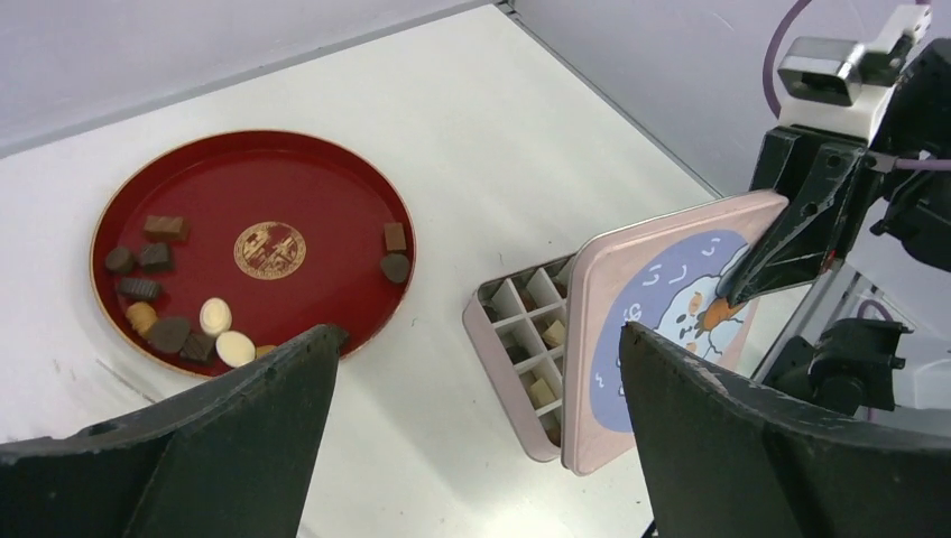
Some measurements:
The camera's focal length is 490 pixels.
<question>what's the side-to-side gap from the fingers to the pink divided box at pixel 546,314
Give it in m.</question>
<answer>right 0.070 meters</answer>
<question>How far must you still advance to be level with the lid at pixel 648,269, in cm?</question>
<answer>around 10.2 centimeters</answer>
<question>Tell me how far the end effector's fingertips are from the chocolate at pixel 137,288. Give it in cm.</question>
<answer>around 42.3 centimeters</answer>
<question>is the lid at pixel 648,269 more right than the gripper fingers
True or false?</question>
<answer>true</answer>
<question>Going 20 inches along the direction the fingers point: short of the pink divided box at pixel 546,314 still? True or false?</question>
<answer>false</answer>
